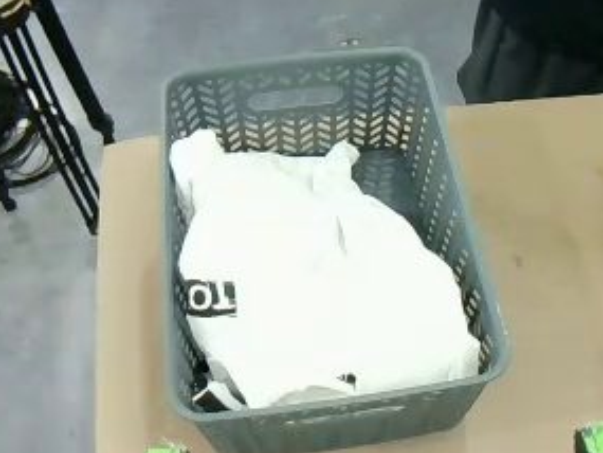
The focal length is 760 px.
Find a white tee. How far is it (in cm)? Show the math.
Pixel: (307, 291)
Endpoints: (177, 276), (421, 243)
Apparent span = √((421 - 177)² + (276 - 243)²) = 246 px
Actual span ≈ 17.9 cm
Distance = focal length × actual span / apparent span = 760 × 17.9 / 246 = 55.3 cm
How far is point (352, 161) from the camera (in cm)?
70.5
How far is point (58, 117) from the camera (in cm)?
140.3
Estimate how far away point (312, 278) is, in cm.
53.3
